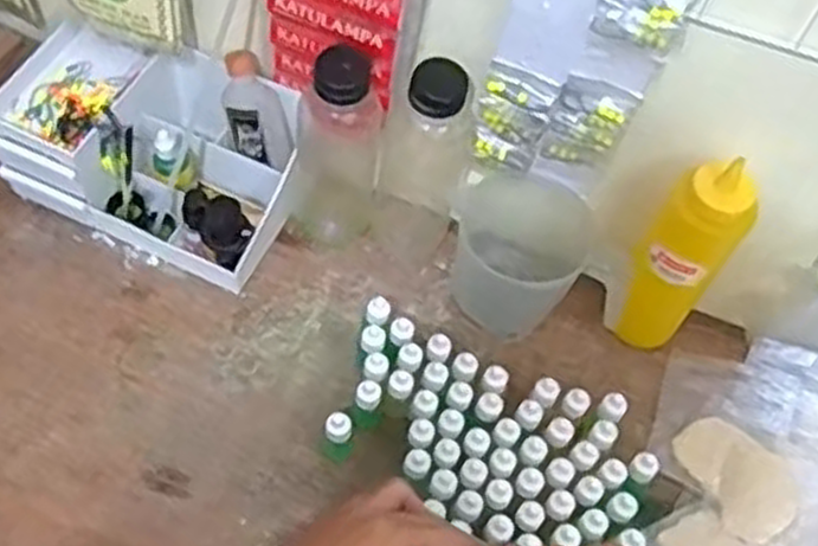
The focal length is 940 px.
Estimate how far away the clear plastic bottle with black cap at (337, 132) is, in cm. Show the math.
Opposite edges: (345, 44), (333, 244)
Physical span ≈ 15.6 cm
Span in the image = √((345 − 333)² + (244 − 44)²) = 200 px
Distance from the camera = focal length × physical span / span in the image = 940 × 15.6 / 200 = 73.3 cm
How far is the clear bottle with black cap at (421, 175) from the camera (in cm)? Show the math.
Opposite edges: (453, 60), (393, 258)
Physical span ≈ 15.9 cm
Span in the image = √((453 − 393)² + (258 − 60)²) = 207 px
Distance from the camera = focal length × physical span / span in the image = 940 × 15.9 / 207 = 72.2 cm
